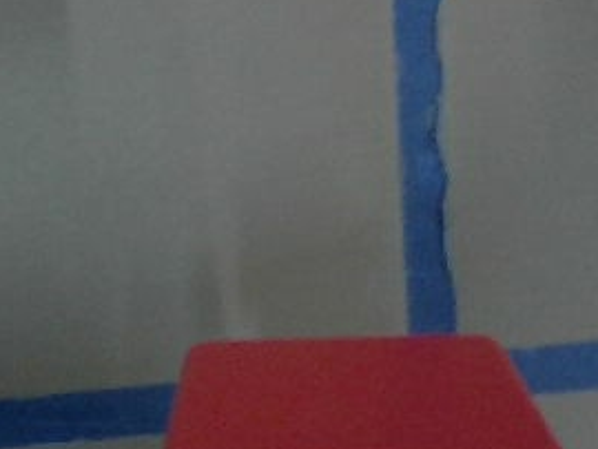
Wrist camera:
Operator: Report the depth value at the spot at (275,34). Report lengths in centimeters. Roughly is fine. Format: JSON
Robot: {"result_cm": 19}
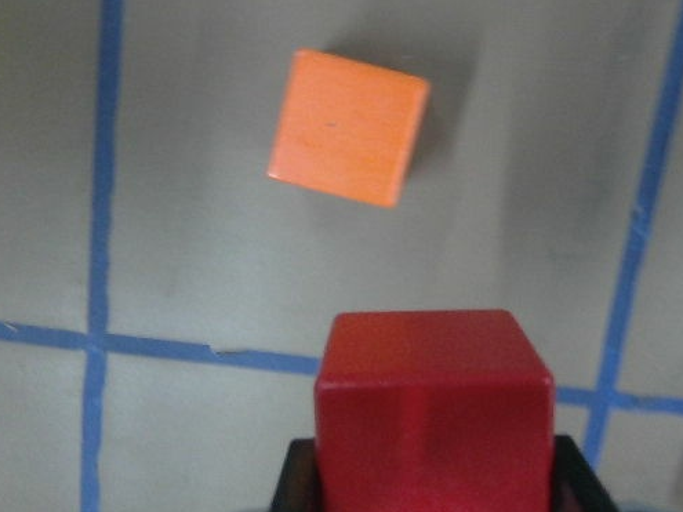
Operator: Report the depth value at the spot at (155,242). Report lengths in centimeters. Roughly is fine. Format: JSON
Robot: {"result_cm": 30}
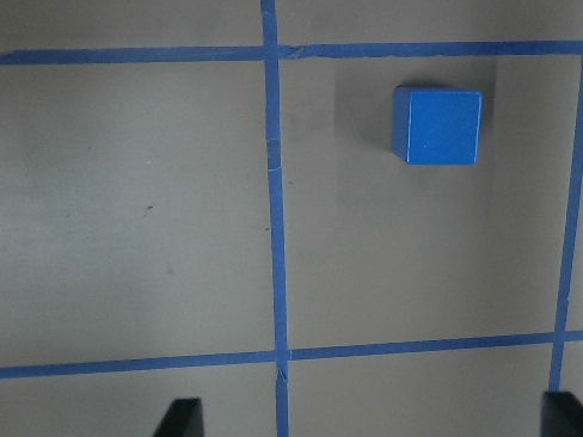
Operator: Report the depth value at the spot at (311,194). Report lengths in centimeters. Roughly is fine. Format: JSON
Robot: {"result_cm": 42}
